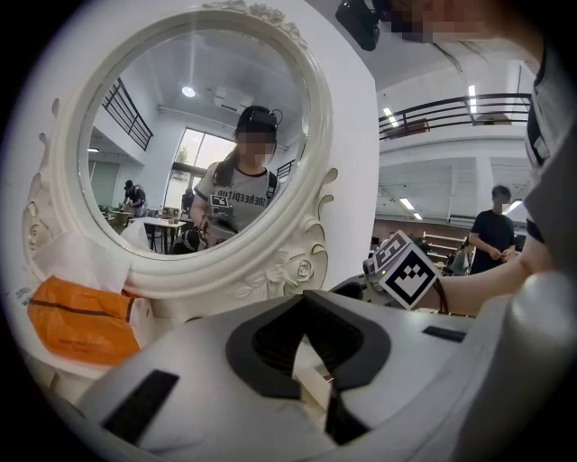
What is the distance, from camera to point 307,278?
27.1cm

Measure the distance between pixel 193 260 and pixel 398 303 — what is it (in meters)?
0.284

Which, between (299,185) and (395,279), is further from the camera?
(299,185)

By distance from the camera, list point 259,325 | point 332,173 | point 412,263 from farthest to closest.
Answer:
point 332,173
point 412,263
point 259,325

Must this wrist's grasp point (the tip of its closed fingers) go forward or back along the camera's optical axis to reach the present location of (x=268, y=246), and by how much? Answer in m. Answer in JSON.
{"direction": "forward", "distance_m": 0.114}

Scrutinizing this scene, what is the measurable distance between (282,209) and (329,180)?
5.33 inches

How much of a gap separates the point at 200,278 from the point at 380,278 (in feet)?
0.802

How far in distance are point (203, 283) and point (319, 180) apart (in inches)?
10.83

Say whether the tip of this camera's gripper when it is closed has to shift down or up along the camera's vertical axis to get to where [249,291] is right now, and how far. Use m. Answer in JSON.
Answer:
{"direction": "down", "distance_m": 0.062}

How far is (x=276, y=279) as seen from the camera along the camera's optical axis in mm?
250

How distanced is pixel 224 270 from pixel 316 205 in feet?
0.685

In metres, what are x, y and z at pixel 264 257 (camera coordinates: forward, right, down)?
(0.228, -0.051, 0.050)

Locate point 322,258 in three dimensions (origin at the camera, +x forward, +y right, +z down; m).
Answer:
(0.306, 0.064, 0.069)

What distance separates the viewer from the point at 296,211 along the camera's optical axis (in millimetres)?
242

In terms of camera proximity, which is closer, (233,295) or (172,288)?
(172,288)

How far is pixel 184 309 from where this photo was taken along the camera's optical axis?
171 millimetres

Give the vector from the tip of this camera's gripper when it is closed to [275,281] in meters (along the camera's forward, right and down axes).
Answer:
(0.140, -0.045, 0.047)

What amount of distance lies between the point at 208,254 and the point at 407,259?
10.54 inches

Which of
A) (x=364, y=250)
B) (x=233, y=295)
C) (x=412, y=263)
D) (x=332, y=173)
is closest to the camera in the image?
(x=412, y=263)

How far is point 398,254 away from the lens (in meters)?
0.145

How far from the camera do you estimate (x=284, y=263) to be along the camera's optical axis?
0.253 m

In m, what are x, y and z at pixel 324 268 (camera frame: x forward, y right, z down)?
(0.312, 0.070, 0.094)

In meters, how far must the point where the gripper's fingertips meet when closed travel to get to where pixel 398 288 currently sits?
0.121

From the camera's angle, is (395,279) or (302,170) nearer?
(395,279)

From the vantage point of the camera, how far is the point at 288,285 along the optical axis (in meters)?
0.252

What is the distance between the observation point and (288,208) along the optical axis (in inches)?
9.14

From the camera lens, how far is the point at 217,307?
8.00 inches
